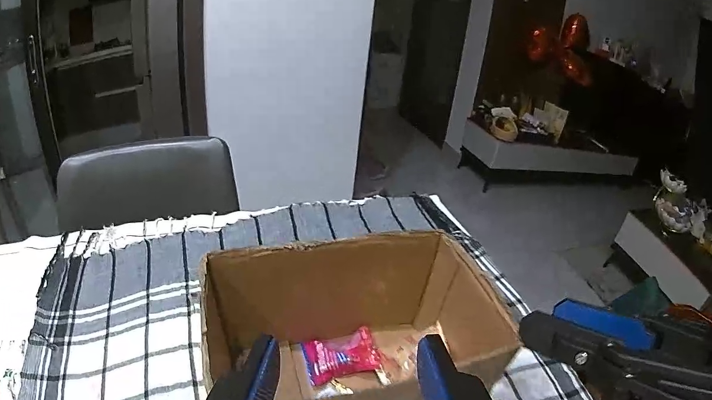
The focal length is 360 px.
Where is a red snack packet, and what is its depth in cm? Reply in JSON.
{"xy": [340, 357], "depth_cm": 36.9}
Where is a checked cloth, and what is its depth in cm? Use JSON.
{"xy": [114, 344], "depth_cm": 37.3}
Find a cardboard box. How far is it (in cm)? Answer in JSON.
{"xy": [406, 285], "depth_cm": 38.7}
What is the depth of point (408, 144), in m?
2.79
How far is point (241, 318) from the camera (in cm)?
35.0
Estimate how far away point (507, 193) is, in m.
2.34
